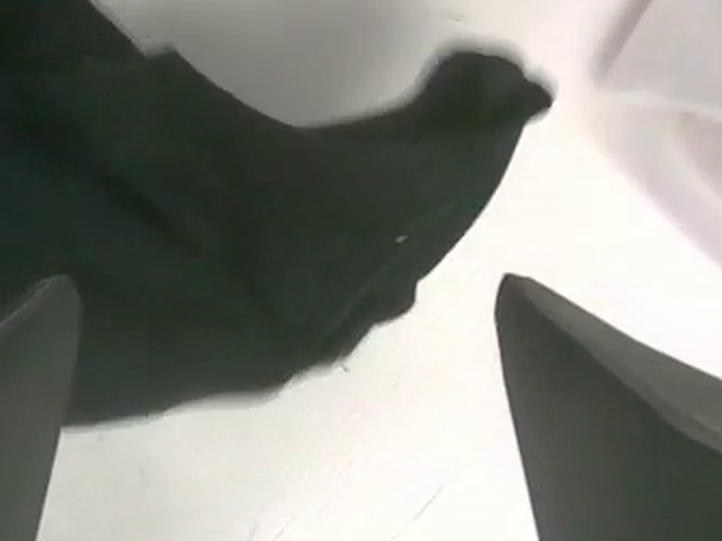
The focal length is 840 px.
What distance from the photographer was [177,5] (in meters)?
0.331

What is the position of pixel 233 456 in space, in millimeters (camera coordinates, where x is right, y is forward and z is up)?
(-64, 421, -92)

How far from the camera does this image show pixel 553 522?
0.127m

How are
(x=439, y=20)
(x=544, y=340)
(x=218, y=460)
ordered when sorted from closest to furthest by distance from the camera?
(x=544, y=340) < (x=439, y=20) < (x=218, y=460)

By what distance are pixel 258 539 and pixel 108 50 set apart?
0.262m

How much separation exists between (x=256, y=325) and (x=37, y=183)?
10.2 cm

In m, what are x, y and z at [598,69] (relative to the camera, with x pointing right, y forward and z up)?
(0.108, 0.388, 0.092)

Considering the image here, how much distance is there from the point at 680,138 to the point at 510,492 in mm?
205

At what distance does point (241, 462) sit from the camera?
16.69 inches

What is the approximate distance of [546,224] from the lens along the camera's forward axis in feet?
1.355

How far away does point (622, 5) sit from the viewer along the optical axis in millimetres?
379

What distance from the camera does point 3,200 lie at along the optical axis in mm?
315

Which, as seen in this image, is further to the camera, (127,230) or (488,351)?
(488,351)

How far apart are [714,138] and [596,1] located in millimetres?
79

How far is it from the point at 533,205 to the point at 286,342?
145 millimetres

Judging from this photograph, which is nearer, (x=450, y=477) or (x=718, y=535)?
(x=718, y=535)

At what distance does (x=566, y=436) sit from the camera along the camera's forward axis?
0.391ft

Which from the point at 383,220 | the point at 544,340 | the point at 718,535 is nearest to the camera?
the point at 718,535

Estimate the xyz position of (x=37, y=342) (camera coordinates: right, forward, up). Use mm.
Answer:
(-49, 124, -11)

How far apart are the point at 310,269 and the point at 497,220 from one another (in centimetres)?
12.8

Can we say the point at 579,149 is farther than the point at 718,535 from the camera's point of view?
Yes

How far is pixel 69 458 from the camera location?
1.317 ft

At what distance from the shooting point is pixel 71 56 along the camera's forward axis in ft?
1.042
